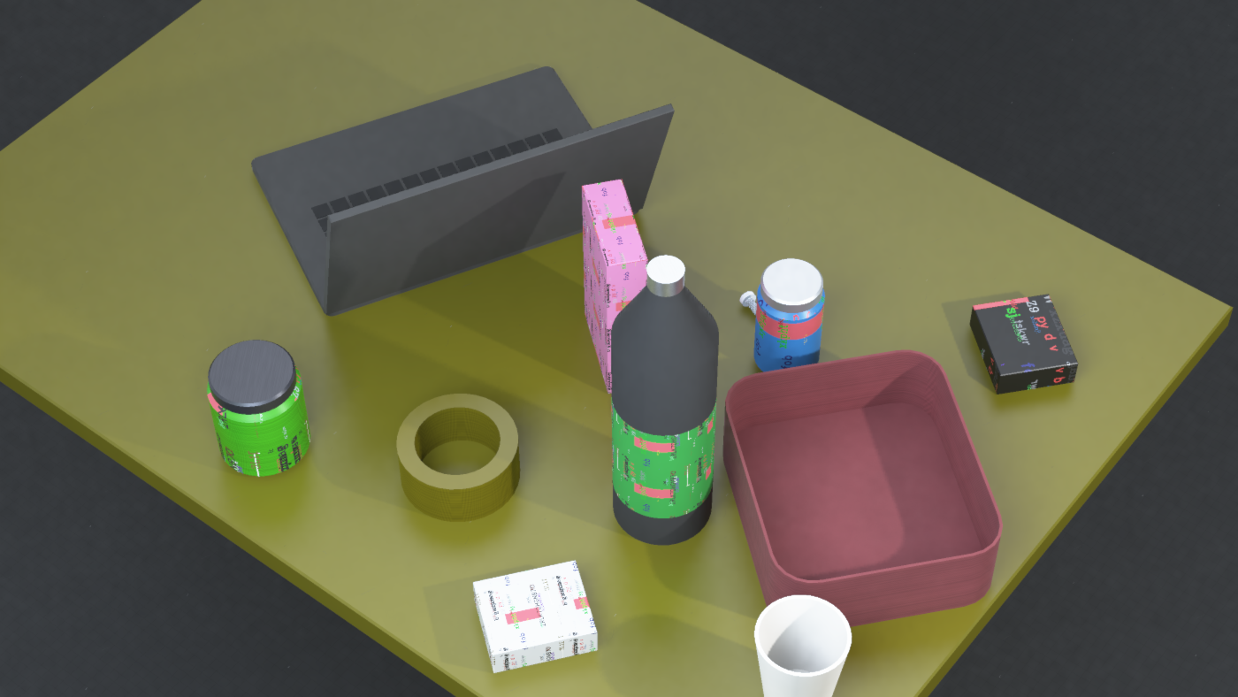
Find the depth of the laptop @ <456, 204>. Use m. Format: JSON
=> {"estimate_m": 2.12}
Need depth of the jar @ <258, 408> from the camera. Use m. Format: JSON
=> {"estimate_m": 2.04}
Let me know the depth of the box @ <609, 263>. Use m. Format: JSON
=> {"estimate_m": 2.04}
how much deeper in the frame is the point at <632, 53> than the point at <275, 353>
Use m. Format: JSON
=> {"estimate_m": 0.40}
What's the length of the vector from the point at <308, 101> to the box @ <609, 263> (m)? Format: JSON
=> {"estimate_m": 0.53}
